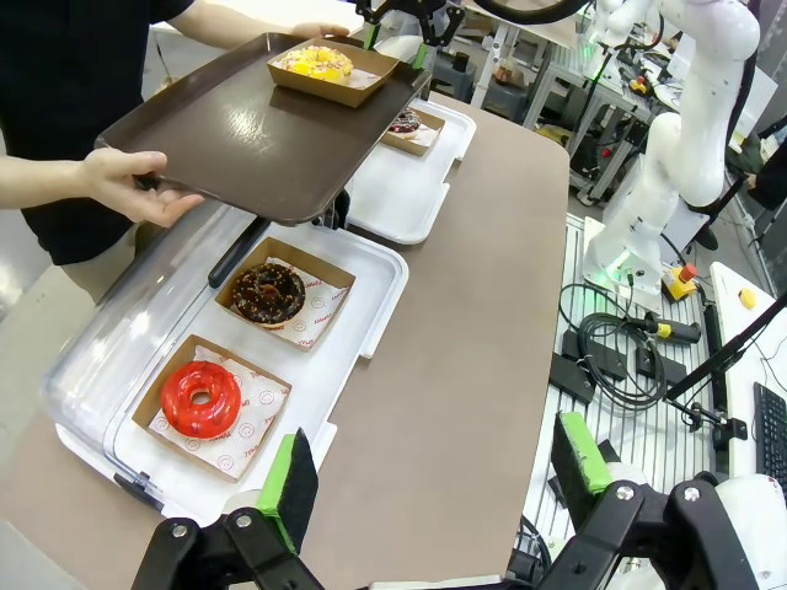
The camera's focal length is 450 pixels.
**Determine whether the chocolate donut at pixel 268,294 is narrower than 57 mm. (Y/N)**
N

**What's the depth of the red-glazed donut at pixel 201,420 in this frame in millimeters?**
around 437 mm

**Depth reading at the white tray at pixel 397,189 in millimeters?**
around 764 mm

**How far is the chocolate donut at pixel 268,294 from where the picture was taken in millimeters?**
around 558 mm

